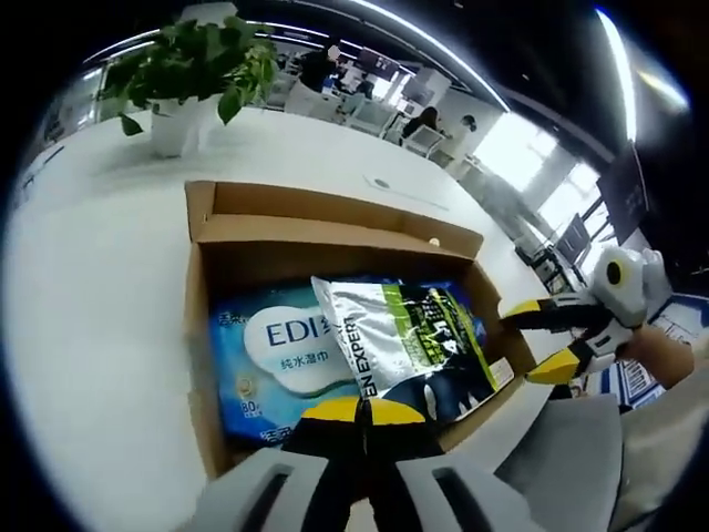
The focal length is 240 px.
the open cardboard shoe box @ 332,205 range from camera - 0.31 meters
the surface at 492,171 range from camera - 3.93 meters
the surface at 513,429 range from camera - 0.24 meters
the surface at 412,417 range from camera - 0.09 meters
